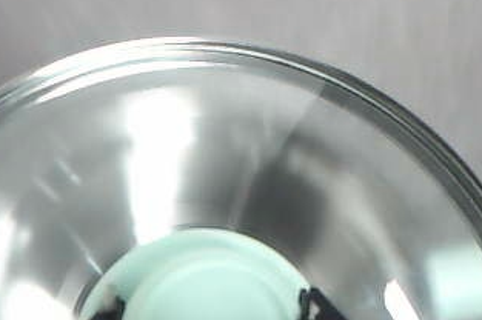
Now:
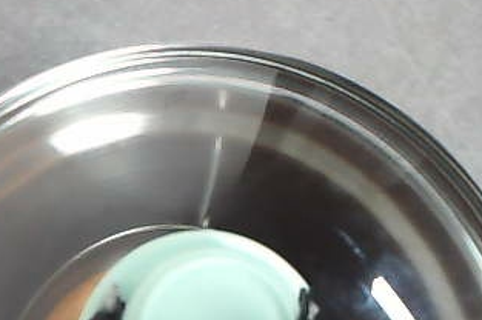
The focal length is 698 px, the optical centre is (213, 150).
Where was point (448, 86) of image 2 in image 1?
[464, 134]
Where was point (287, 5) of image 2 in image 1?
[330, 45]
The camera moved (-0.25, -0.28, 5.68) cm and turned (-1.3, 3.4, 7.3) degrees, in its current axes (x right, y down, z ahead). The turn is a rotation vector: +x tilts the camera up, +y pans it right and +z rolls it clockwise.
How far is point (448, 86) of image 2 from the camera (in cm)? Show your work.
In image 1: (464, 134)
Lens distortion: small
With the camera's turn undone = (464, 134) rotated by (1.3, -3.4, -7.3) degrees = (414, 90)
Disparity in x = 414 - 448 = -34 px
Pixels from centre = 414 - 213 = 201 px
Depth = (focal length · move right - pixels from centre · move ahead) / disparity = (698 · (-0.25) - 201 · 5.68) / (-34) = (-174.5 - 1141.68) / (-34) = -1316.18 / (-34) = 38.7 cm
